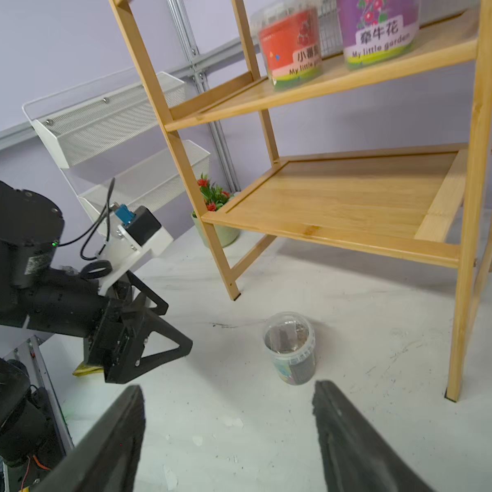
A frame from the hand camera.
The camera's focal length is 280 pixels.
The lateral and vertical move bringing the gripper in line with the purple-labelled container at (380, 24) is 11.3 cm right and 13.0 cm up.
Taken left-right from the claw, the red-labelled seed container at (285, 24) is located 5.1 cm right.
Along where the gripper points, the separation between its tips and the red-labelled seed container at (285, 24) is 24.9 cm.
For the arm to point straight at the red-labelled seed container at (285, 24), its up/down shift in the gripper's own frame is 14.0 cm up.
